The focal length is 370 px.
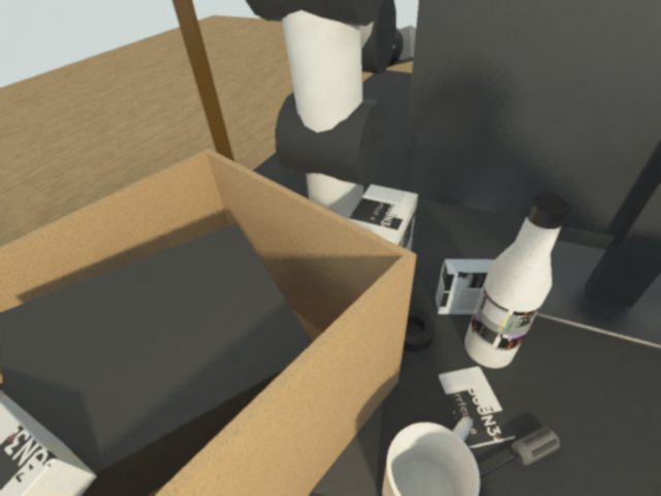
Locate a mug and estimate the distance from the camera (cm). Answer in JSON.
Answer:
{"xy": [432, 462], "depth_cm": 38.0}

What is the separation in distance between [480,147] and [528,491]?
382mm

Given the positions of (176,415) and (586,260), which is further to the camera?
(586,260)

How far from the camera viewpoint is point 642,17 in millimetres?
334

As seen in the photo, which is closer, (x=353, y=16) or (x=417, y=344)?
(x=353, y=16)

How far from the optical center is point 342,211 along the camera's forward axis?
53.8 cm

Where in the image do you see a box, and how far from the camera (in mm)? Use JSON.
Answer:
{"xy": [461, 285], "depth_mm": 482}

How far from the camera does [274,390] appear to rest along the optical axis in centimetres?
22.7

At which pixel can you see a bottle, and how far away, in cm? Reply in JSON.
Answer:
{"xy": [516, 285], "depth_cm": 36.7}

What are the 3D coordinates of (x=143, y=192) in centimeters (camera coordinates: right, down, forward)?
(-20.9, -6.2, 41.3)

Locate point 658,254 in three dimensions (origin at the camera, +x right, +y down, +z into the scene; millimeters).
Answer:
(391, 8, 442)

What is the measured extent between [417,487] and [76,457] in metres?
0.302

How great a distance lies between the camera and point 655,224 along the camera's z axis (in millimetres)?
421

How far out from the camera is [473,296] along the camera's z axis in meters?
0.494

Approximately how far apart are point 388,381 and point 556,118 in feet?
1.151

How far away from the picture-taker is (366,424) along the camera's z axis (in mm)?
419

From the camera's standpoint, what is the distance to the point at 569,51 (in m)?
0.371

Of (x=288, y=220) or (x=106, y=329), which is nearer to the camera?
(x=106, y=329)

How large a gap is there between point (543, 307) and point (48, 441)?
55.0 centimetres

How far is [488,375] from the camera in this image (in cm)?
45.5

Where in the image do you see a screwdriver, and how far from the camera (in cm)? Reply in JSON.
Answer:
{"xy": [530, 448], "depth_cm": 37.4}
